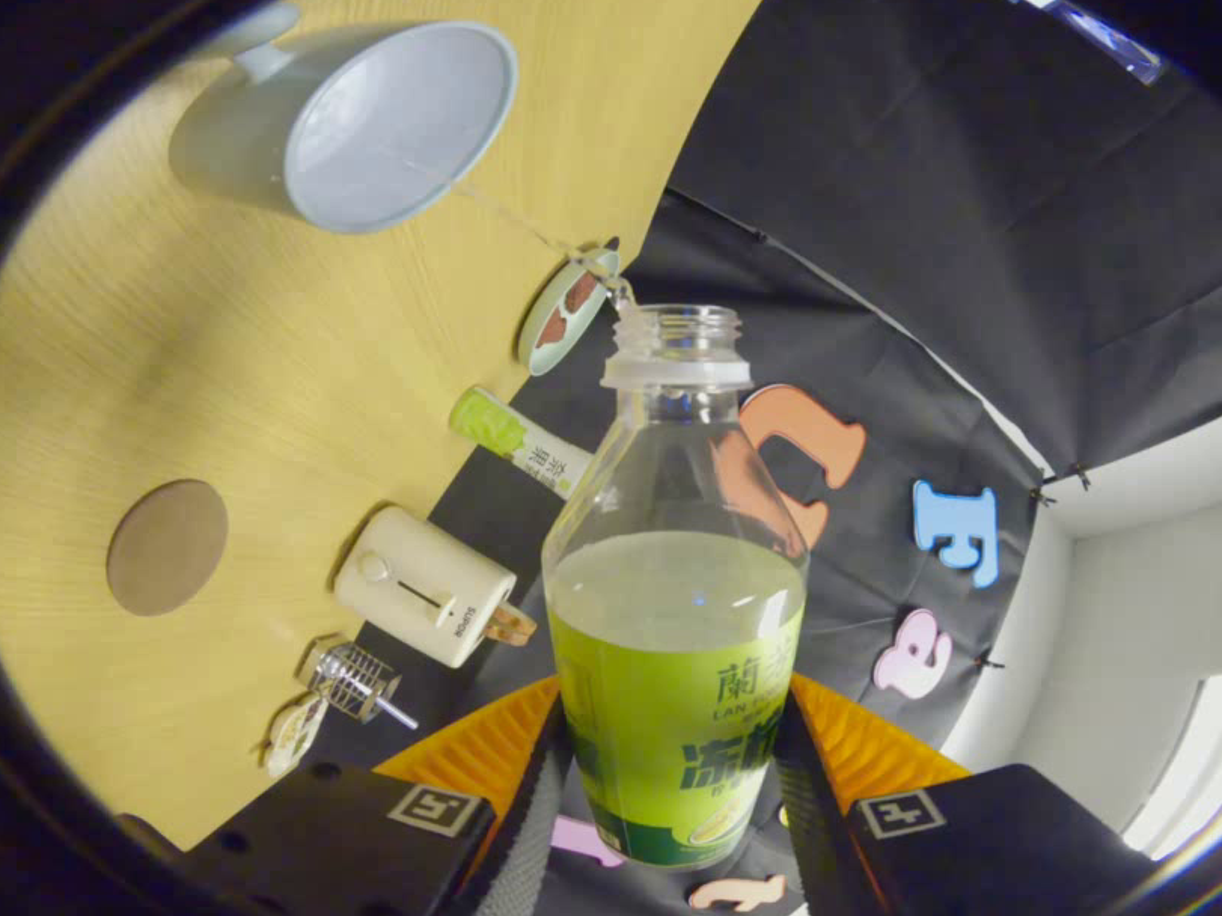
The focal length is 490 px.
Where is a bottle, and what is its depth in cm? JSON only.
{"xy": [677, 550], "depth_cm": 9.5}
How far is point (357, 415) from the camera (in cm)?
39.2
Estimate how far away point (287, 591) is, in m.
0.399
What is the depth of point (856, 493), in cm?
92.1
